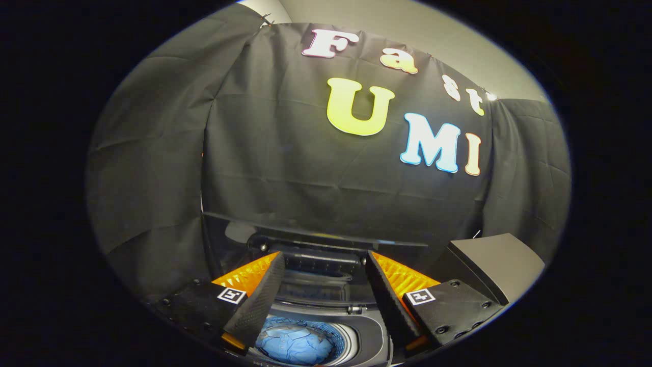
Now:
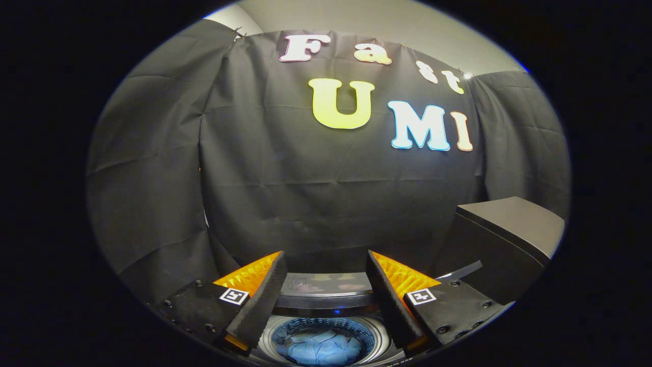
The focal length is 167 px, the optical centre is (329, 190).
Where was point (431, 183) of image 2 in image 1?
[431, 201]
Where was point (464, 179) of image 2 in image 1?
[464, 203]
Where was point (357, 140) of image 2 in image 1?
[366, 148]
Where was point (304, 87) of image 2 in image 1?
[322, 85]
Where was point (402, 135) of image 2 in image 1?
[412, 150]
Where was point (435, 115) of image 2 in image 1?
[450, 134]
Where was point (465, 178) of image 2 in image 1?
[465, 202]
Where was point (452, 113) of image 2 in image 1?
[467, 134]
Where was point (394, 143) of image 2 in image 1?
[403, 157]
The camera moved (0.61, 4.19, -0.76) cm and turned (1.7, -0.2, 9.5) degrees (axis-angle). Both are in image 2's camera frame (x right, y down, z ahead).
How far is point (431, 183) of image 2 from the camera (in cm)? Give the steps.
In image 1: (431, 201)
Lens distortion: too large to triangulate
Depth by eye ≈ 77.9 cm
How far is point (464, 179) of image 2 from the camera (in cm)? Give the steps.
In image 1: (464, 203)
Lens distortion: too large to triangulate
Depth by eye ≈ 79.3 cm
